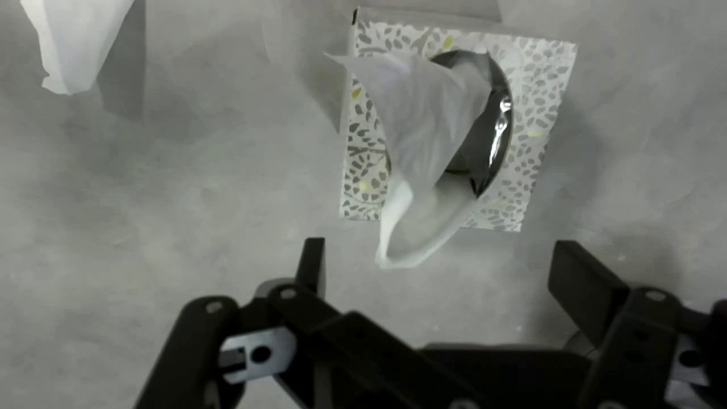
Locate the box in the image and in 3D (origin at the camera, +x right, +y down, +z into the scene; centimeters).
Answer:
[537, 108], at (9.3, -5.3, 22.3)

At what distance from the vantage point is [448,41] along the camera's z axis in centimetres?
20.8

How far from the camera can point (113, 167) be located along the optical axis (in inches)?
15.30

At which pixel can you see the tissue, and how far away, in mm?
(418, 113), 166 mm

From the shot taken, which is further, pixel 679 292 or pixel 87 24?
pixel 679 292

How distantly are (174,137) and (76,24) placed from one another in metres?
0.108

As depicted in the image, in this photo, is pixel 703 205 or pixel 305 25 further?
pixel 703 205

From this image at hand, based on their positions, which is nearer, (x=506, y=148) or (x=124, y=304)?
(x=506, y=148)

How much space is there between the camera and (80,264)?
44.3 cm

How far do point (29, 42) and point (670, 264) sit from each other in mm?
630

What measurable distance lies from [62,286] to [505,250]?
47.8 centimetres

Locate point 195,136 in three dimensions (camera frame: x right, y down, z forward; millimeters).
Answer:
(-151, -62, 373)

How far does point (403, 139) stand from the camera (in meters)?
0.155

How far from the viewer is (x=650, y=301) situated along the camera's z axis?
113 mm

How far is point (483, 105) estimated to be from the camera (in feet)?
0.693

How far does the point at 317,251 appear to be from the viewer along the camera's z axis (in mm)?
141

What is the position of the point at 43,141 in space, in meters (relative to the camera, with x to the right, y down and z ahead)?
(-0.290, -0.058, 0.378)

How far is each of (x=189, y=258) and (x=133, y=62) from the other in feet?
0.647

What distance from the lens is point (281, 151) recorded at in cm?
37.8
